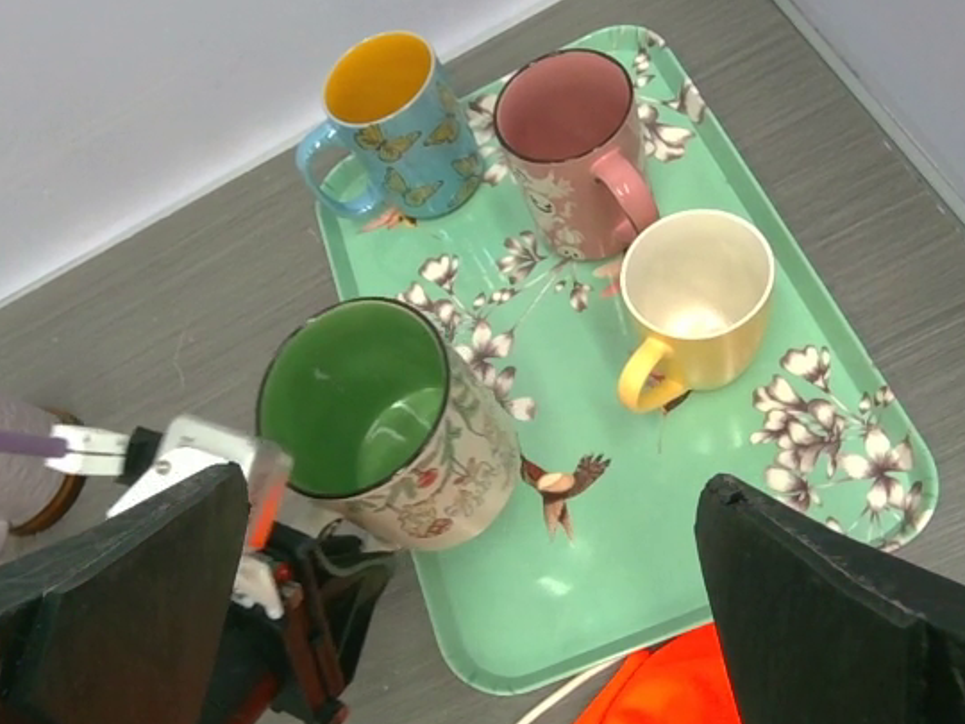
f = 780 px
Is the pink mug located at [562, 117] right of the gripper or left of it? Tell me briefly.
Answer: Right, judging by the image.
Quick one: lateral offset from the jaws to the yellow mug located at [699, 261]? Tell me briefly.
Answer: 13.3 cm to the right, approximately.
How far ahead of the fingertips is the green-inside mug located at [377, 412], measured along the gripper's pointing direction? Tell me briefly.
Answer: 19.7 cm from the fingertips.
What lateral offset separates the green-inside mug located at [377, 412] from the gripper's fingertips? Tell me briefly.
Answer: Roughly 5.6 cm to the left.
How far away from the viewer does the yellow mug located at [699, 261] sit? Tell me briefly.
Answer: Roughly 45.8 cm from the viewpoint.
How deep is the tray located at [572, 587] relative to the fingertips, in the gripper's pointing direction? Tell me briefly.
Answer: 13.4 cm in the pointing direction.
How far does the TCP still need to travel forward to reach the level of the pink mug located at [562, 117]? Tell me briefly.
Answer: That'd be 36.5 cm.
Looking at the image, how far left or right of the fingertips is the tray located at [572, 587]? Tell me briefly.
Answer: Best guess: 6.0 cm to the right.
